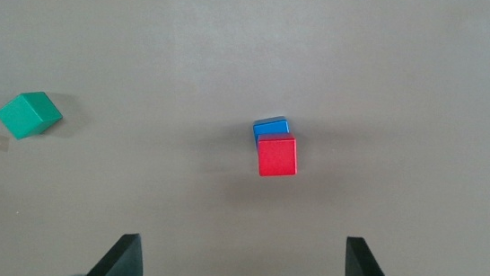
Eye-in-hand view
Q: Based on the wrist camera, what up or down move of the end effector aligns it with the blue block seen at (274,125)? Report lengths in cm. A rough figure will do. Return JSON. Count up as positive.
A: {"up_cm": 1}
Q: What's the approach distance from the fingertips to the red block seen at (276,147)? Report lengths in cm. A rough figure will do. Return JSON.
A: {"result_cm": 29}
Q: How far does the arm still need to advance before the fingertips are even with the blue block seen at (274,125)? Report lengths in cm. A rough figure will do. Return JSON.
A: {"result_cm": 34}
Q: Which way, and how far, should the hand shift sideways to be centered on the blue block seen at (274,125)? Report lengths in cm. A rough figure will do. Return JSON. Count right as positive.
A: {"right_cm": 2}
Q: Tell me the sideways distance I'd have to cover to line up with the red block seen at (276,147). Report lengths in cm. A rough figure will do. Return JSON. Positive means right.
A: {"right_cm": 2}
